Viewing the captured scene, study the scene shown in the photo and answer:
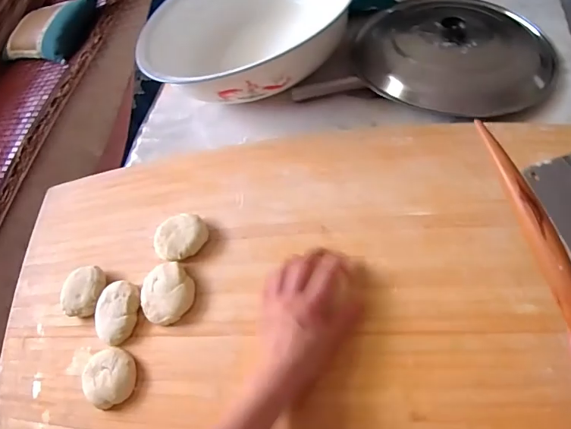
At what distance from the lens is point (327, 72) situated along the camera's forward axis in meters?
0.70

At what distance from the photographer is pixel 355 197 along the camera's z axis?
1.909 ft

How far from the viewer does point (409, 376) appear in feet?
1.45

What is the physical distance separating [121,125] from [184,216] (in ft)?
2.43

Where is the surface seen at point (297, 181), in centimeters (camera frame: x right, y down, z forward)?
(1.5, -4.4, 62.5)

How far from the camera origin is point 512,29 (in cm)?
66.1

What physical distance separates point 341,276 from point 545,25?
22.61 inches

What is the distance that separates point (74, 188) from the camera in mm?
795

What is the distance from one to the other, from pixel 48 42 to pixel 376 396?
1.32 meters

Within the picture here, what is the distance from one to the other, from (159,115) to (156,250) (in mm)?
335

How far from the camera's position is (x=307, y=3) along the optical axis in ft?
2.55

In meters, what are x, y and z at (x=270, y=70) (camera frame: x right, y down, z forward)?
(-0.026, -0.217, 0.677)

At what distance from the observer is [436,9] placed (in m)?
0.71

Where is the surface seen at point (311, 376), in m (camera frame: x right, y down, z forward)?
(0.026, 0.168, 0.465)

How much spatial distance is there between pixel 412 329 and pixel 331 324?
0.284 ft

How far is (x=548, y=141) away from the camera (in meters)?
0.54

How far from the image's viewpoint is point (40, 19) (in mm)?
1263
